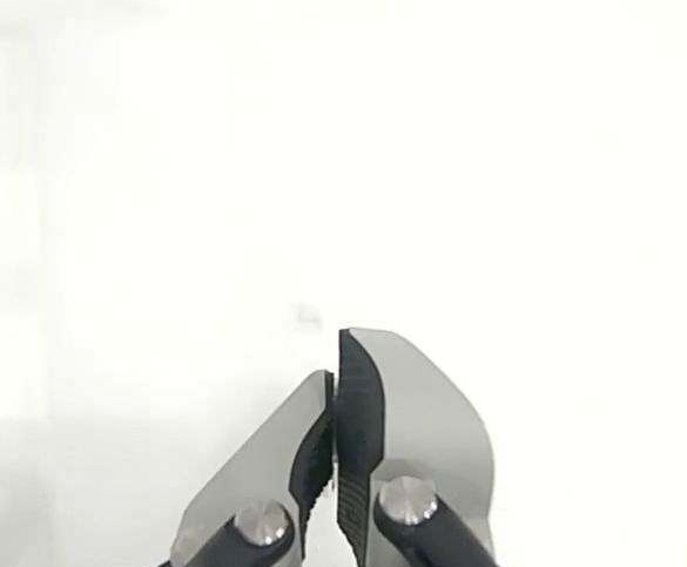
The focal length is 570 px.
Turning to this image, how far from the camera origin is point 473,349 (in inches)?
7.29

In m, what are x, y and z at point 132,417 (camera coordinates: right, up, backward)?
(-0.061, -0.038, -0.154)

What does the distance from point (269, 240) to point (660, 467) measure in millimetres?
154

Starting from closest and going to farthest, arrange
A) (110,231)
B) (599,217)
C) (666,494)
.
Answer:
(110,231) < (666,494) < (599,217)

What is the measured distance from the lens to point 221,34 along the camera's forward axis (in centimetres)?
19.4

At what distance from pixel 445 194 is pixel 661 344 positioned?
0.310 ft

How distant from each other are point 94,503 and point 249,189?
0.347 ft

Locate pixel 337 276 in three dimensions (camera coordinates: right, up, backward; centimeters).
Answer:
(-0.2, 0.3, -18.1)

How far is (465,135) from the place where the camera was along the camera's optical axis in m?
0.206

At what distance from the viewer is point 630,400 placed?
19.4 centimetres

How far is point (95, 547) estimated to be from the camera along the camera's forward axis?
0.141 meters

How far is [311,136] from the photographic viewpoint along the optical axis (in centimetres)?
19.2

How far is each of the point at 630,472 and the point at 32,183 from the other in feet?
0.703

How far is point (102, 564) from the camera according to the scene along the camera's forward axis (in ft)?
0.461

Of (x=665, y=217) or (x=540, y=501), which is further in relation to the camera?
(x=665, y=217)

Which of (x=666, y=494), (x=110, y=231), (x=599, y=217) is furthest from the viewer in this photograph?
(x=599, y=217)

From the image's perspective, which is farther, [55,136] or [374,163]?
[374,163]

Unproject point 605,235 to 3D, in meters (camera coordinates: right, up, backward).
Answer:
(0.094, 0.017, -0.210)

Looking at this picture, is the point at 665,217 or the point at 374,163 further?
the point at 665,217

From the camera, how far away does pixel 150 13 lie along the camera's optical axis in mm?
190

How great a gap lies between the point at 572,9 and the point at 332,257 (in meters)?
0.143

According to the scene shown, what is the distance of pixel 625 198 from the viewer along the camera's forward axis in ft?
0.709

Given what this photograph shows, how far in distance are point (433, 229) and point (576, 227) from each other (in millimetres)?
54
